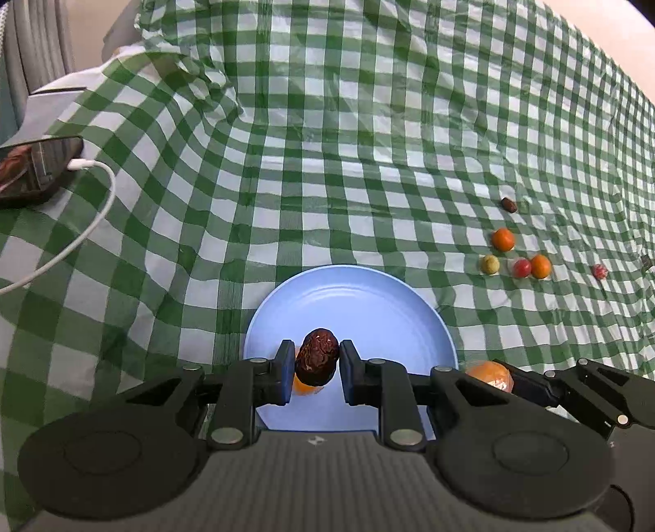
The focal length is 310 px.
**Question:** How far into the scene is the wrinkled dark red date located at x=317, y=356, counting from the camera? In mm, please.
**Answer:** 134 millimeters.

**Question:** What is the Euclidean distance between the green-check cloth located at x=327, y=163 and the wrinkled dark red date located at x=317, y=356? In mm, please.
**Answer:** 379 millimeters.

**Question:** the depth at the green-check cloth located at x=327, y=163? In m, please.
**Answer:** 0.452 meters.

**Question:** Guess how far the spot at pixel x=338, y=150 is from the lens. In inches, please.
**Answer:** 19.0 inches.

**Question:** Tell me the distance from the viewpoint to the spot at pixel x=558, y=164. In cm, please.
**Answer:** 50.9 centimeters.

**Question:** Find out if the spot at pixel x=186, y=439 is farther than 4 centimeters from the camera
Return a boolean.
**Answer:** True

